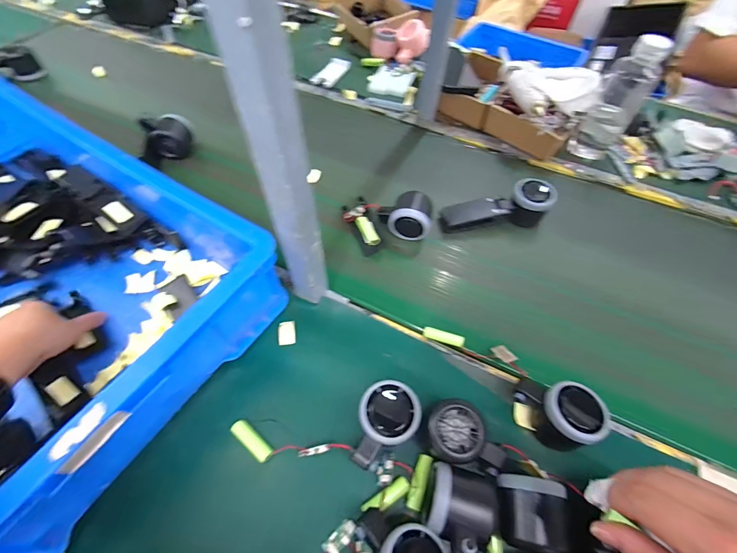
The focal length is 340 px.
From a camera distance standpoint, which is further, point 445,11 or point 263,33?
point 445,11

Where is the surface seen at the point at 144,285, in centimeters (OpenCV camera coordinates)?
(-29.7, 1.2, 45.4)

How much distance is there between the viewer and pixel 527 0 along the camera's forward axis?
6.049 ft

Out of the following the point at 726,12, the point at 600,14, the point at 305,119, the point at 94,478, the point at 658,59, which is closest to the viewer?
the point at 94,478

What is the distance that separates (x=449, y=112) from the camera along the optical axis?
66.1 centimetres

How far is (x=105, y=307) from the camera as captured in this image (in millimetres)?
442

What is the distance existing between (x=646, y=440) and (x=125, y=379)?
0.527 metres

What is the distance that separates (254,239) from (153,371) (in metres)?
0.146

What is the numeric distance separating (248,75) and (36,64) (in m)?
0.925

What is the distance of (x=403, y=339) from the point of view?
1.429 ft

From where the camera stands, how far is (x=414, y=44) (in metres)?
0.731

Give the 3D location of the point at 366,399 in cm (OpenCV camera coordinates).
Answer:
(-0.2, 12.2, 33.7)

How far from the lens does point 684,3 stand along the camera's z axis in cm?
163.6

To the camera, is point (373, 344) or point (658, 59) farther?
point (658, 59)

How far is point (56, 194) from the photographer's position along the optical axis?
1.530 ft

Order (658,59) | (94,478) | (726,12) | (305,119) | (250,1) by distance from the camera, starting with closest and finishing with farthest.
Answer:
(250,1), (94,478), (658,59), (305,119), (726,12)

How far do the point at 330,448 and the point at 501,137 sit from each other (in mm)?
596

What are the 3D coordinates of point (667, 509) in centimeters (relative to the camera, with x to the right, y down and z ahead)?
(15.4, 12.0, 17.6)

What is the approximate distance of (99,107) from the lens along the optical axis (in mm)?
799

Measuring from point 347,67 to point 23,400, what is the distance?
78.5 centimetres

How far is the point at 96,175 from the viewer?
1.601 feet

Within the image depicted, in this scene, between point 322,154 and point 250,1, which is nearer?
point 250,1

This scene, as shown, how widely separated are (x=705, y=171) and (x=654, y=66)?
0.221 m
